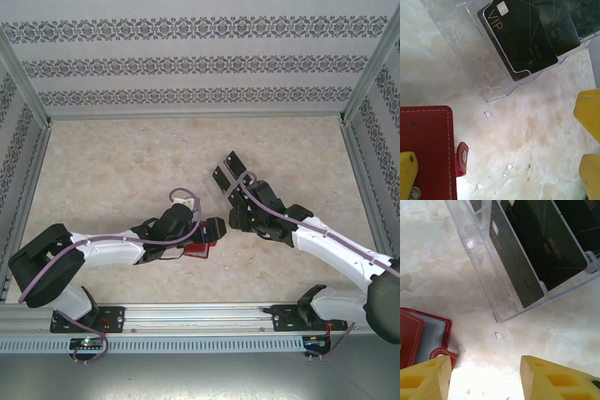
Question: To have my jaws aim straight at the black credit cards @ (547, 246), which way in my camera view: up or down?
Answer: up

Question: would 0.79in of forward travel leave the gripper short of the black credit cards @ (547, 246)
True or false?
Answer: true

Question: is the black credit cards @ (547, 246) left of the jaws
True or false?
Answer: false

